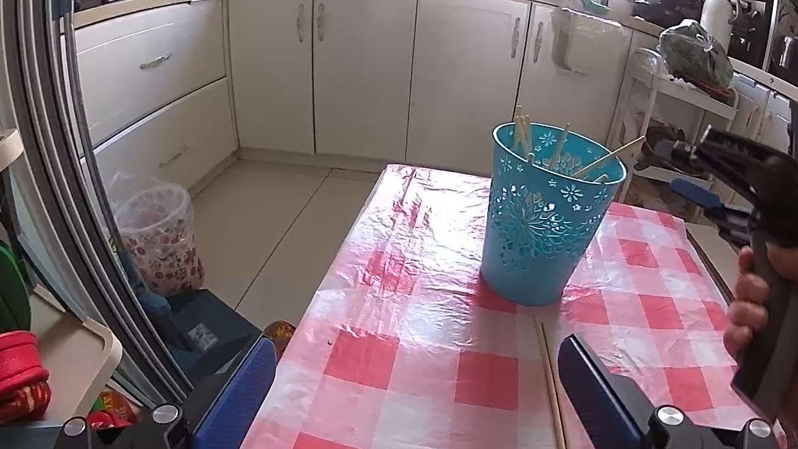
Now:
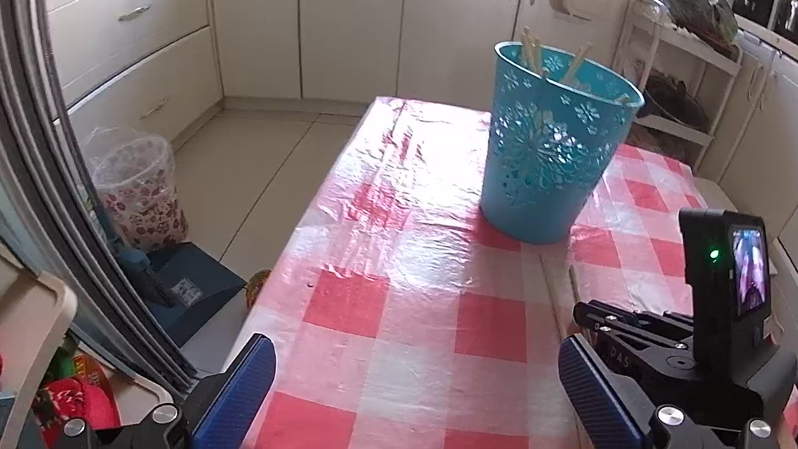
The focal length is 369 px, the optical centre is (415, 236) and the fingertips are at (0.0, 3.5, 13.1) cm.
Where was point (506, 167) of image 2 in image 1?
[502, 239]
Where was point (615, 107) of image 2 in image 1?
[597, 187]
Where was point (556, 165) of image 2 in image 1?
[545, 238]
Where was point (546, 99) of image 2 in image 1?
[535, 182]
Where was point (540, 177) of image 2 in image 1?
[531, 249]
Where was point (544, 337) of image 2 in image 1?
[534, 389]
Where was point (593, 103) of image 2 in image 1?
[576, 185]
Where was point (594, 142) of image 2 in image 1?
[579, 217]
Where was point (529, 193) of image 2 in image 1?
[523, 262]
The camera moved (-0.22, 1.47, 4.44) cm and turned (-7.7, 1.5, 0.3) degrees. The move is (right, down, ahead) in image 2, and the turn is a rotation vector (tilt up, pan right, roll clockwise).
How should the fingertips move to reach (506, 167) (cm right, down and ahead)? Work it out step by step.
In image 1: (502, 239)
Lens distortion: too large to triangulate
Estimated depth ≈ 30.6 cm
Right of the camera ≈ 7.8 cm
Down from the camera ≈ -5.9 cm
Offset = (right, down, depth) − fingertips = (7.8, -5.9, 30.6) − (0.0, 3.5, 13.1) = (7.8, -9.4, 17.5) cm
Is that point where the fingertips would close? no
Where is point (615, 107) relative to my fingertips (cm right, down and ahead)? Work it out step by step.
In image 1: (597, 187)
Lens distortion: too large to triangulate
Estimated depth ≈ 22.6 cm
Right of the camera ≈ 14.4 cm
Down from the camera ≈ -9.3 cm
Offset = (right, down, depth) − fingertips = (14.4, -9.3, 22.6) − (0.0, 3.5, 13.1) = (14.4, -12.8, 9.5) cm
Is that point where the fingertips would close? no
